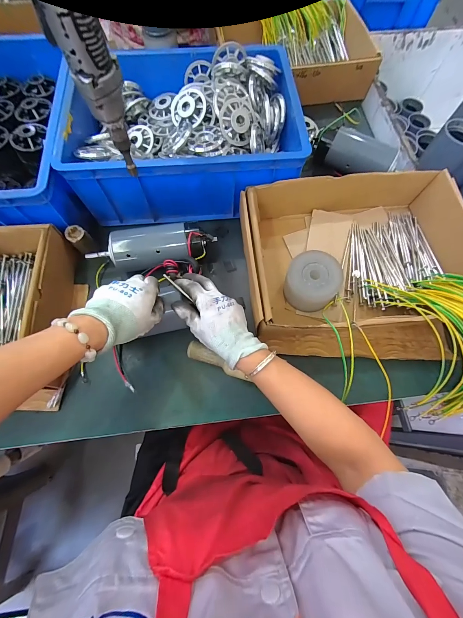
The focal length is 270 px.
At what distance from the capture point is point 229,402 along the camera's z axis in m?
0.432

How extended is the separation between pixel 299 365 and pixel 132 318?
0.932ft

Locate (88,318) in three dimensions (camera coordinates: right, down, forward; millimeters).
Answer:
(-165, 11, 308)

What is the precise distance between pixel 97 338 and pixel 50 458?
102.8 cm

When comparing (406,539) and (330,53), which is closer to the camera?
(406,539)

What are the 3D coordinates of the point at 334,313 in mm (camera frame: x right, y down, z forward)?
(182, 8, 474)

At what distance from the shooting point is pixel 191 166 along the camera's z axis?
1.429 feet

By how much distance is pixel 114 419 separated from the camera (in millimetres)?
416

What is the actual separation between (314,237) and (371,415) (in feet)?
1.192

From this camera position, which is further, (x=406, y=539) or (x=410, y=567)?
(x=406, y=539)

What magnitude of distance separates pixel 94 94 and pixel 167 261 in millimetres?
232

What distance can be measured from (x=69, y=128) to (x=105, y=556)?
0.576 meters

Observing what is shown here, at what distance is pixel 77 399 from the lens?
430 mm

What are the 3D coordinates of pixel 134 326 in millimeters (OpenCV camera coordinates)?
(-122, 22, 339)

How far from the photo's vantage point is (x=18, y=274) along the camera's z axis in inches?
18.95

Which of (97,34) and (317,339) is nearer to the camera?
(97,34)

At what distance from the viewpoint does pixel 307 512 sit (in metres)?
0.245

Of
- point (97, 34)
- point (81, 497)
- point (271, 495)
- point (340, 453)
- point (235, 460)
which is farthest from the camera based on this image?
point (81, 497)

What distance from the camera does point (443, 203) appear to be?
0.476 metres

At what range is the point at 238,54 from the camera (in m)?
0.526

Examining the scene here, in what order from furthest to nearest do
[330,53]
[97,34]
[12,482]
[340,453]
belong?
[12,482] → [330,53] → [340,453] → [97,34]

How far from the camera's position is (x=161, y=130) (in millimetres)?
534

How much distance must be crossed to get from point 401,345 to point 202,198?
1.457 feet
